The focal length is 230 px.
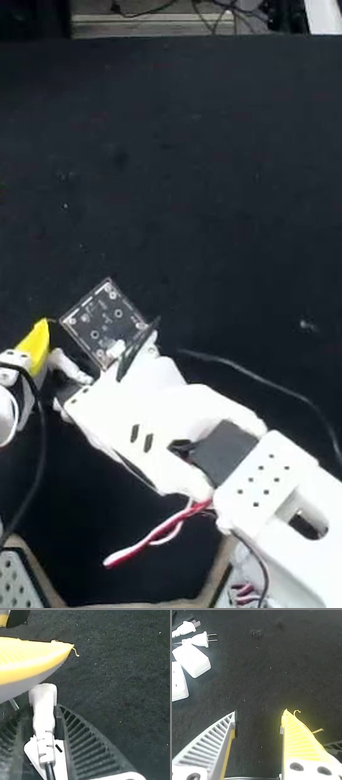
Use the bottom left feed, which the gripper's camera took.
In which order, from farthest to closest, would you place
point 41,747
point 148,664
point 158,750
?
point 148,664
point 158,750
point 41,747

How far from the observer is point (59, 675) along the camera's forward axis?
20.3 cm

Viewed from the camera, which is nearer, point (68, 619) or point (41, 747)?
point (41, 747)

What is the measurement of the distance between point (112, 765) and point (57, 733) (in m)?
0.04

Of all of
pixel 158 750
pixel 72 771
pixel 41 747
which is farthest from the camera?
pixel 158 750

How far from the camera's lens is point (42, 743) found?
0.11 meters

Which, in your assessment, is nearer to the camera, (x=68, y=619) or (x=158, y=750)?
(x=158, y=750)

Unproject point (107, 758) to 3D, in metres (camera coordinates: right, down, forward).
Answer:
(0.008, 0.024, 0.092)

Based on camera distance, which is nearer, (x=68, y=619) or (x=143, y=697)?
(x=143, y=697)

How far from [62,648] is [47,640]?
0.11 m

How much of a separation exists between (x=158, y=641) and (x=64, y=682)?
3.74 inches

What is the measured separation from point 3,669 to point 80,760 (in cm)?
4.5

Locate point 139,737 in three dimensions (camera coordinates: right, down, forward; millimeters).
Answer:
(42, 33, 188)

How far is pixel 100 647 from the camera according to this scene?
21.5cm

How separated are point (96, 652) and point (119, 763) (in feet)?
0.46

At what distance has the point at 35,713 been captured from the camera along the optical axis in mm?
116

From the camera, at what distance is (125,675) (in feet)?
0.68

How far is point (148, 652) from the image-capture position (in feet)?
0.70

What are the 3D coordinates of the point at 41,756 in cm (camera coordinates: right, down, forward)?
(-2.0, 2.8, 10.6)

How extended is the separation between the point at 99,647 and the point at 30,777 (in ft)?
0.41

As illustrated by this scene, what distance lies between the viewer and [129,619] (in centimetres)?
22.7

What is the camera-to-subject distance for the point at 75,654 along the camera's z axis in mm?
211

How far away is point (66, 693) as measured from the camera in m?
0.20
